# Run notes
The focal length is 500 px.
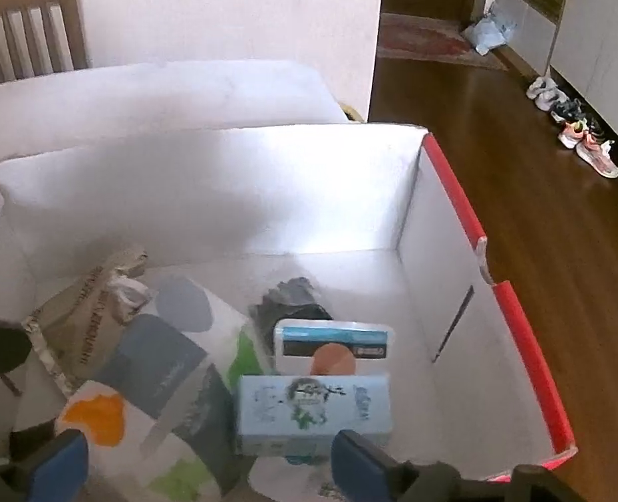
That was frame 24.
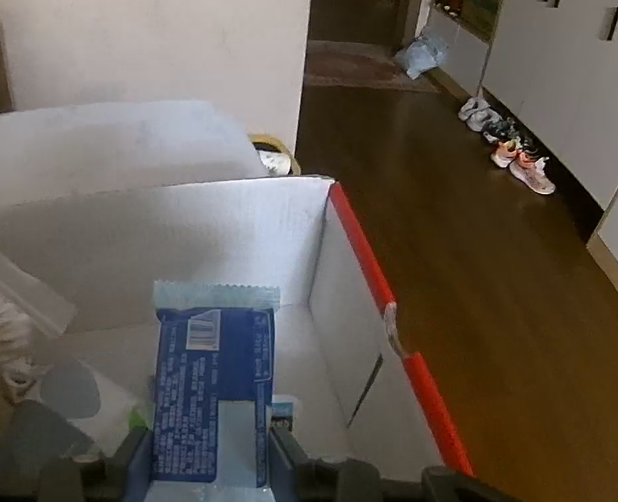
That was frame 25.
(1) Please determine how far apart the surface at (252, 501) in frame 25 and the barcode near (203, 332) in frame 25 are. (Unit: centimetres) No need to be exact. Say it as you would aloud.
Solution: Five centimetres.
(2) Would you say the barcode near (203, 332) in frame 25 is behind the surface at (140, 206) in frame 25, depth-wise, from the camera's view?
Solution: No.
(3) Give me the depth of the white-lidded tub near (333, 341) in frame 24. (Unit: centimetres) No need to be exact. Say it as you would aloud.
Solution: Twenty-nine centimetres.
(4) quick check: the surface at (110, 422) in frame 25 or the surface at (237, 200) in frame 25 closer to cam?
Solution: The surface at (110, 422) in frame 25.
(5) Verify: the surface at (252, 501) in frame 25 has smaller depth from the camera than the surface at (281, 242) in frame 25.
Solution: Yes.
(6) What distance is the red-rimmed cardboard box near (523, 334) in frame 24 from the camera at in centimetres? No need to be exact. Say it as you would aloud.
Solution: Twenty-four centimetres.
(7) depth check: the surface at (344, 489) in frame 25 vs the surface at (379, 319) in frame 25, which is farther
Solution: The surface at (379, 319) in frame 25.
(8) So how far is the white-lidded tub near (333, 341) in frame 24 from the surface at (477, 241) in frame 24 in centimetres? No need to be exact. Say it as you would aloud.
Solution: Ten centimetres.
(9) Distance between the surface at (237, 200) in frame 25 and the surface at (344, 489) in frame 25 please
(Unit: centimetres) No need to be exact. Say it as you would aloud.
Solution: Twenty centimetres.
